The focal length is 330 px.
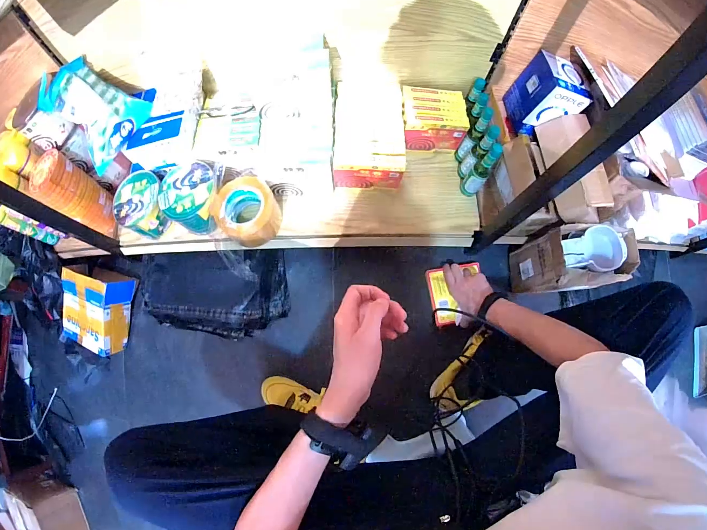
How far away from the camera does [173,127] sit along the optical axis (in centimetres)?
53.6

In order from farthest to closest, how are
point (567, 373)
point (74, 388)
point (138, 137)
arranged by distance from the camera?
point (74, 388) > point (138, 137) > point (567, 373)

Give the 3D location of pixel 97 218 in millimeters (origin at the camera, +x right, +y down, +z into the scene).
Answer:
(-632, -122, 634)

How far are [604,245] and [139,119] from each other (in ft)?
3.228

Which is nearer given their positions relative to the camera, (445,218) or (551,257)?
(551,257)

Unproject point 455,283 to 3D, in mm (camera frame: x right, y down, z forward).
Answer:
(225, 40, 709)

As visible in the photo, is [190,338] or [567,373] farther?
[190,338]

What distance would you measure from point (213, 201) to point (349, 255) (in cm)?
33.6

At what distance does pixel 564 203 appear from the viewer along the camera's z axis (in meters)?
0.524

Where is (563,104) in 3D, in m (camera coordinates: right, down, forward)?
(0.410, -0.322, 0.502)

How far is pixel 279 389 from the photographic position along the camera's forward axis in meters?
0.680

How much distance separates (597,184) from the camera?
47.2 cm

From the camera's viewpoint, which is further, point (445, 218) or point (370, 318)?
point (445, 218)

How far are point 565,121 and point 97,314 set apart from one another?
3.825 feet

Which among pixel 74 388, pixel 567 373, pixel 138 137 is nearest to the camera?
pixel 567 373

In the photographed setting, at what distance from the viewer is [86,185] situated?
0.582 m

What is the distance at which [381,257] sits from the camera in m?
0.791

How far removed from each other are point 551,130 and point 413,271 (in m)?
0.458

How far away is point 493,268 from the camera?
78.5 centimetres

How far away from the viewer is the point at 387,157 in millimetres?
591

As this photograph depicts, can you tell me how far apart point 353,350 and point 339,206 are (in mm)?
432

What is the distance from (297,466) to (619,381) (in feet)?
1.172

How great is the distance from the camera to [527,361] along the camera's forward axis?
59.3cm
